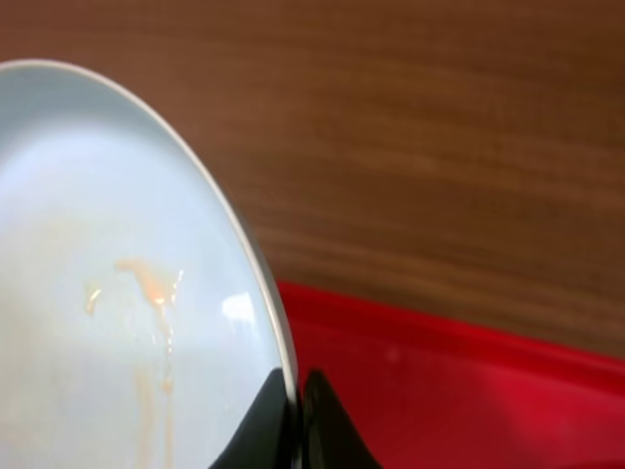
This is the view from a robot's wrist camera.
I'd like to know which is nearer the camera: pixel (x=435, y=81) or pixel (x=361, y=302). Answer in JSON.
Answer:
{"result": "pixel (x=361, y=302)"}
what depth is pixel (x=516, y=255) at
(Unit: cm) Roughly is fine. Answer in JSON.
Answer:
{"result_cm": 24}
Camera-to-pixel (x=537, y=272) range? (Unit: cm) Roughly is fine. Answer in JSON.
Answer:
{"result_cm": 24}
